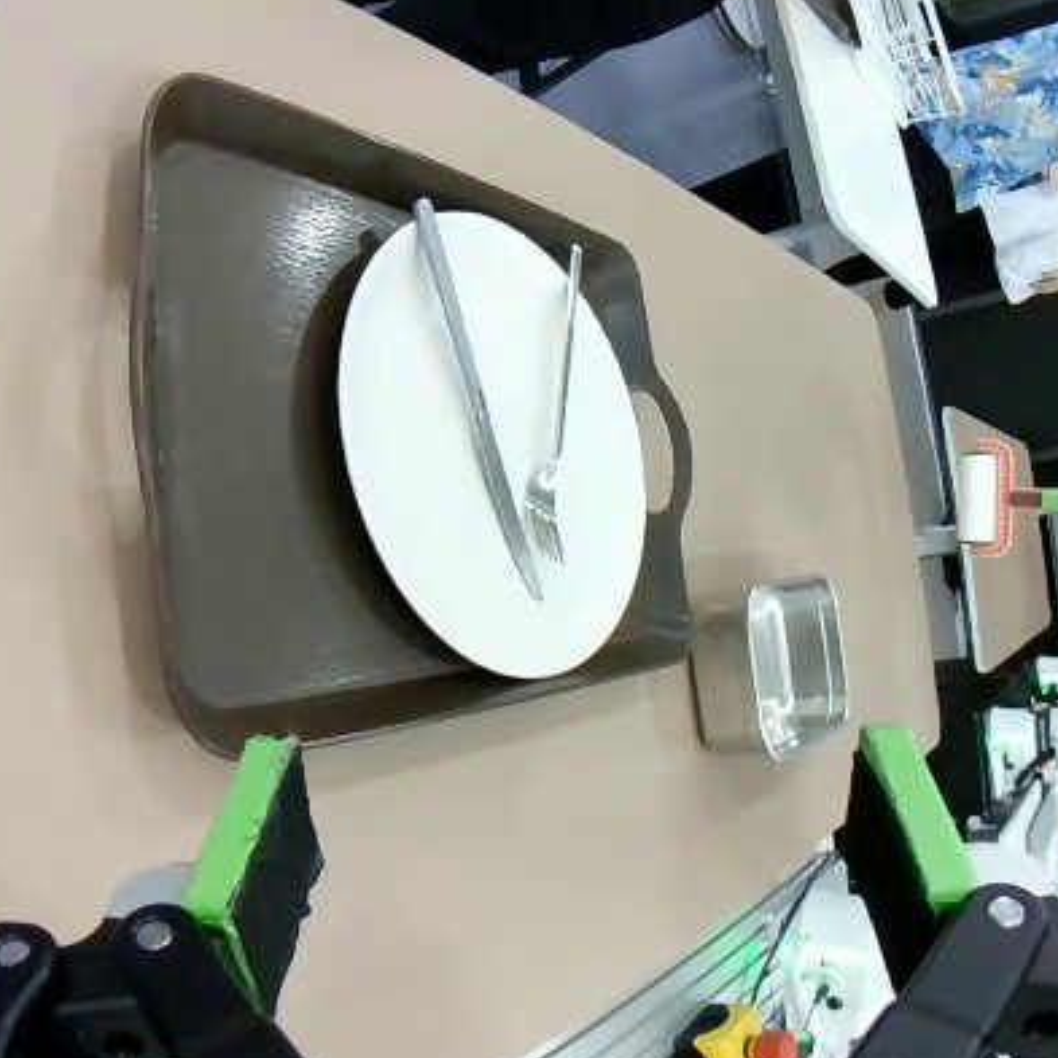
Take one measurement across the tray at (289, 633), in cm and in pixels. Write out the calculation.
Real size ≈ 27.9 cm
Edge pixels: (375, 142), (446, 713)
Apparent size = √((446 − 375)² + (713 − 142)²) = 575 px
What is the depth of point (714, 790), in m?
0.685
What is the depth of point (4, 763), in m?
0.291
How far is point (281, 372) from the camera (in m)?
0.428
